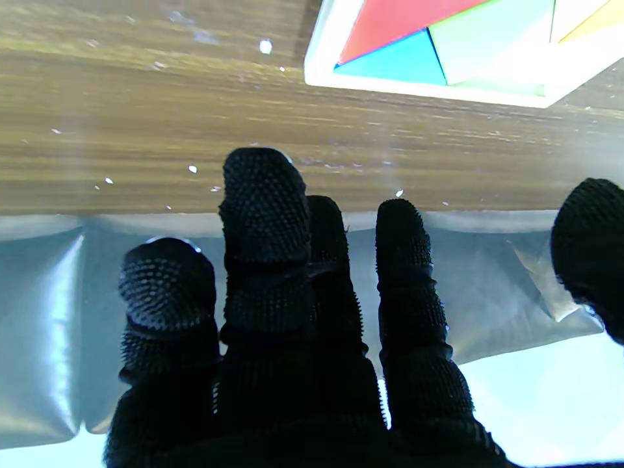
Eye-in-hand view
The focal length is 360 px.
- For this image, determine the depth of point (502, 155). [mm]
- 320 millimeters.
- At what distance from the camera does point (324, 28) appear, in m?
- 0.142 meters.
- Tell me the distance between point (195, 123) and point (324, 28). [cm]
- 11.1 centimeters.
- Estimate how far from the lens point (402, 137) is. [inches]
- 10.5 inches.
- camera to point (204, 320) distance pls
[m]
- 0.084 meters.
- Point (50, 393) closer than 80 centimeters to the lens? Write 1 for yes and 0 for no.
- 1
